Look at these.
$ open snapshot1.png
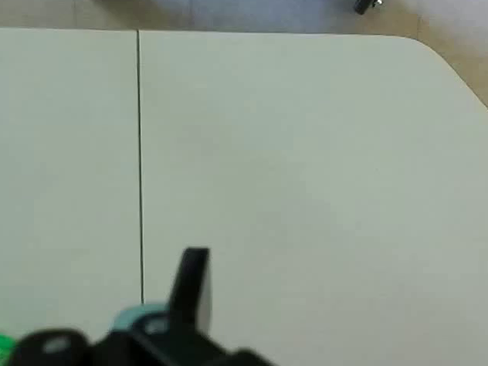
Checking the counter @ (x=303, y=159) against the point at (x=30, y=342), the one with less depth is the point at (x=30, y=342).
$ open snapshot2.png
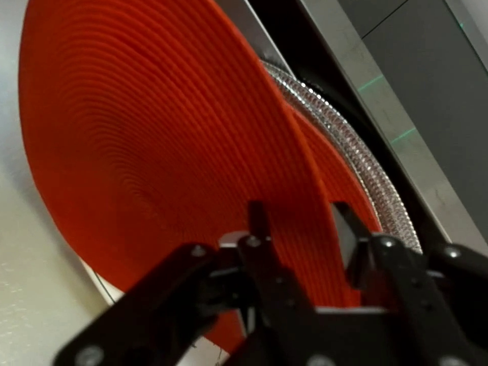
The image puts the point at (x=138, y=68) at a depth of 174 mm.
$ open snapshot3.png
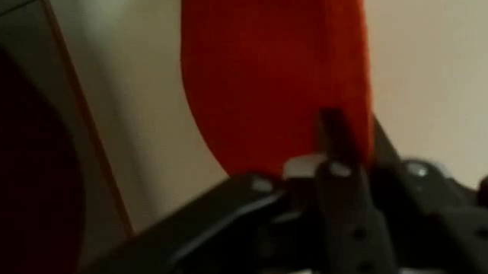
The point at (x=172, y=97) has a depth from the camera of 450 mm.
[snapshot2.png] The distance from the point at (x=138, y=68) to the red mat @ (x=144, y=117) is 25 mm.
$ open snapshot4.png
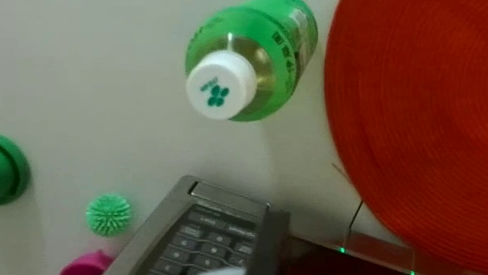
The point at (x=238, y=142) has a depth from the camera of 519 mm.
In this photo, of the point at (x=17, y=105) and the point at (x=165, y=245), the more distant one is the point at (x=17, y=105).
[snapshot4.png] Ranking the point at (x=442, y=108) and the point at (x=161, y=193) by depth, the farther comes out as the point at (x=161, y=193).
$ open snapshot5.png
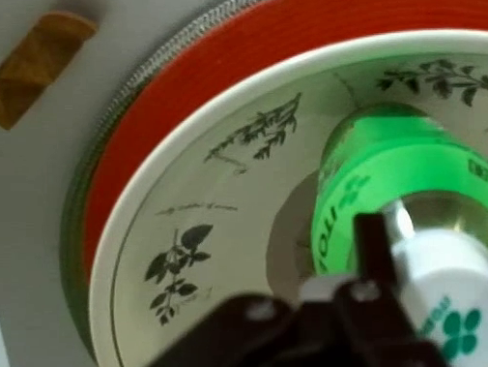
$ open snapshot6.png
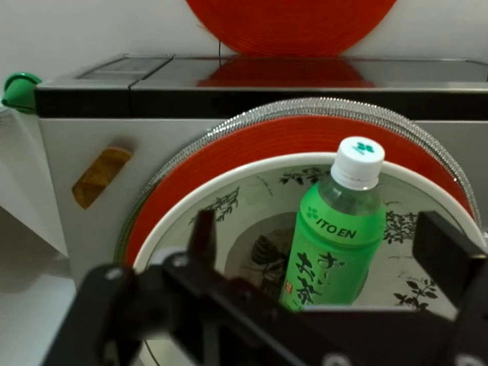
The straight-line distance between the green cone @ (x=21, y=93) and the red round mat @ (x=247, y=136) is 457 mm.
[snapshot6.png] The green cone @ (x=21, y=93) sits 597 mm from the camera.
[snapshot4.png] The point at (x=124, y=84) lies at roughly 522 mm from the camera.
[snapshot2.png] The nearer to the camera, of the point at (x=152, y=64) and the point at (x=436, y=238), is the point at (x=152, y=64).
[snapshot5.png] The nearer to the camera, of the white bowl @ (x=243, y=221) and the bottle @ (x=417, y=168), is the bottle.
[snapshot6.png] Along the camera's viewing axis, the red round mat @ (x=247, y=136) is 328 mm out.
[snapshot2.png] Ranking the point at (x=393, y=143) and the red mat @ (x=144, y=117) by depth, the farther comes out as the point at (x=393, y=143).
